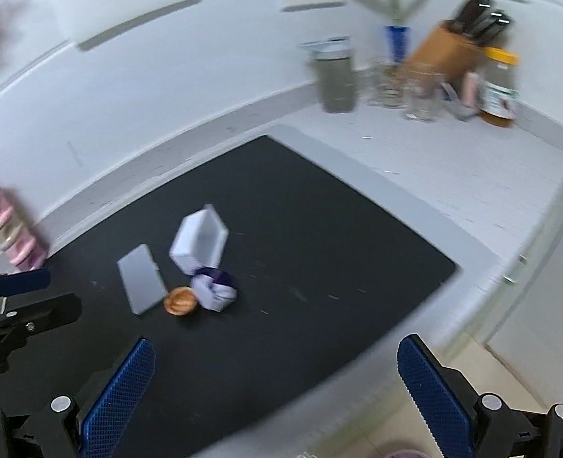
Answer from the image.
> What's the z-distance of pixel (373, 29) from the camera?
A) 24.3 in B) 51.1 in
A
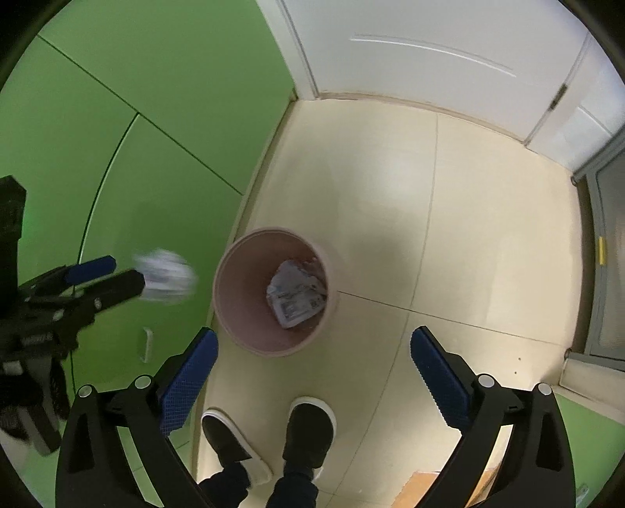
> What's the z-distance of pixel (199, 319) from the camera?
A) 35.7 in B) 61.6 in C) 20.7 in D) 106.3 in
C
